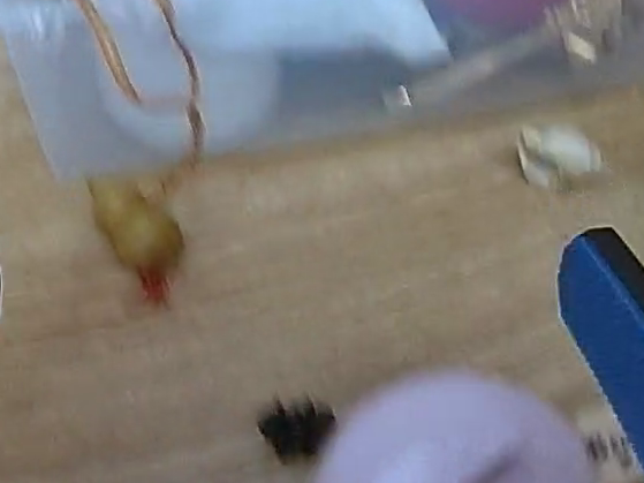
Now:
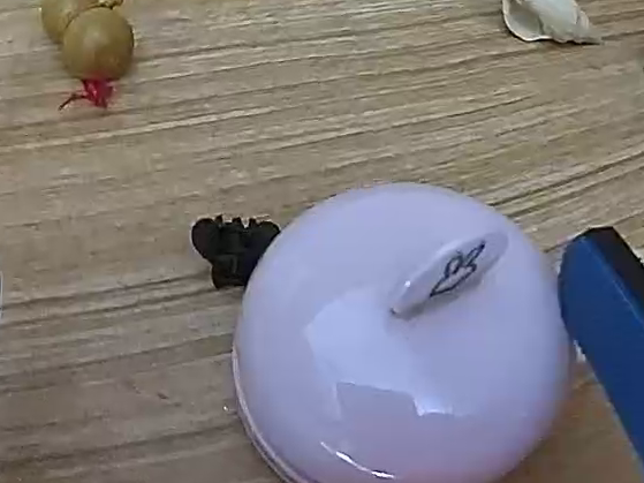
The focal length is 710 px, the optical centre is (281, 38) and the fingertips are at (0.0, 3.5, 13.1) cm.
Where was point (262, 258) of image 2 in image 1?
[324, 445]
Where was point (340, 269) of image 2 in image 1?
[392, 441]
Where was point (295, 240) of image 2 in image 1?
[353, 426]
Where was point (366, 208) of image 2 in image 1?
[415, 392]
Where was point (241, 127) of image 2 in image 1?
[288, 308]
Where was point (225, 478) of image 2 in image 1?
out of view
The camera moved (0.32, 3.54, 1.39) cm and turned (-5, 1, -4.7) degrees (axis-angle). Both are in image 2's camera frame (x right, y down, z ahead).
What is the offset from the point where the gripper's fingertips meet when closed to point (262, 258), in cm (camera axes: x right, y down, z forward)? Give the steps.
Same point in image 1: (324, 445)
Lens distortion: too large to triangulate
Estimated depth ≈ 11.9 cm
Right of the camera = (x - centre x) * depth / focal length = (262 - 281) * 11.9 / 710 = -0.3 cm
Down from the camera = (y - centre y) * depth / focal length = (258 - 38) * 11.9 / 710 = 3.7 cm
Offset = (right, down, depth) - fingertips = (-0.3, 3.7, 11.9) - (0.0, 3.5, 13.1) = (-0.3, 0.2, -1.2) cm
Between the fingers? yes
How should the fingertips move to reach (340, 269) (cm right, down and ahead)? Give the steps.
Same point in image 1: (392, 441)
Lens distortion: too large to triangulate
Estimated depth ≈ 11.2 cm
Right of the camera ≈ 1.0 cm
Down from the camera ≈ 3.8 cm
Offset = (right, down, depth) - fingertips = (1.0, 3.8, 11.2) - (0.0, 3.5, 13.1) = (1.0, 0.3, -1.9) cm
Between the fingers? yes
